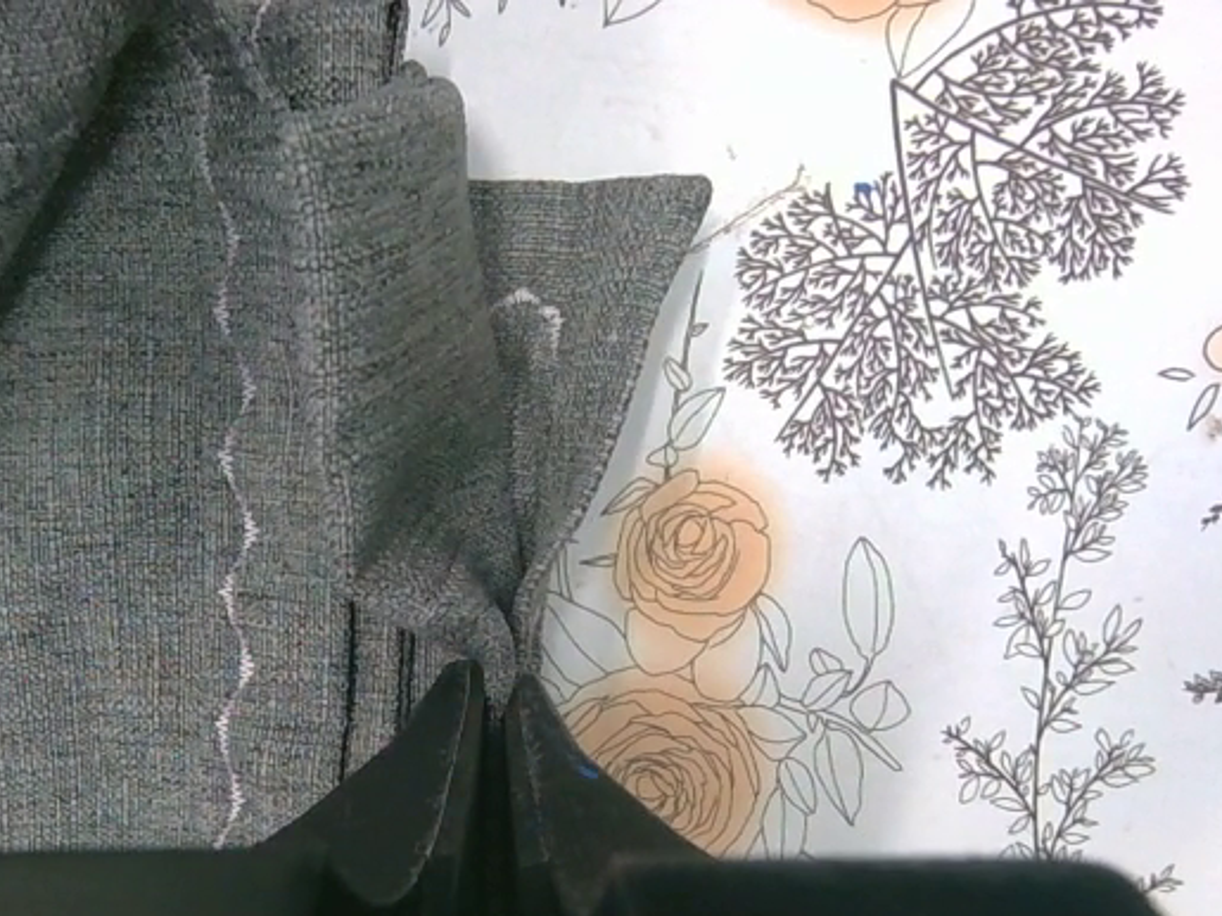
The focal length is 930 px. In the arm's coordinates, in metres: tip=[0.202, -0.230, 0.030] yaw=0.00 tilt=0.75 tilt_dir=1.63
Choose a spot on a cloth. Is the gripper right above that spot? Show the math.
Cloth: pixel (198, 414)
Spot straight below the gripper: (494, 690)
Error right in the picture ≈ -0.049 m
Error up in the picture ≈ 0.043 m
Picture right, in the arm's axes = (cos(yaw), sin(yaw)) = (cos(0.00), sin(0.00)) = (1.000, 0.000)
Picture up, in the arm's axes = (-sin(yaw), cos(yaw)) = (0.000, 1.000)
Move = error right × picture right + error up × picture up = -0.049 × (1.000, 0.000) + 0.043 × (0.000, 1.000) = (-0.049, 0.043) m
Target = tip + move = (0.202, -0.230) + (-0.049, 0.043) = (0.153, -0.187) m
Distance to move = √((-0.049)² + 0.043²) = 0.065 m
Lined up (within 0.02 m)? 0.065 ≥ 0.02, so no
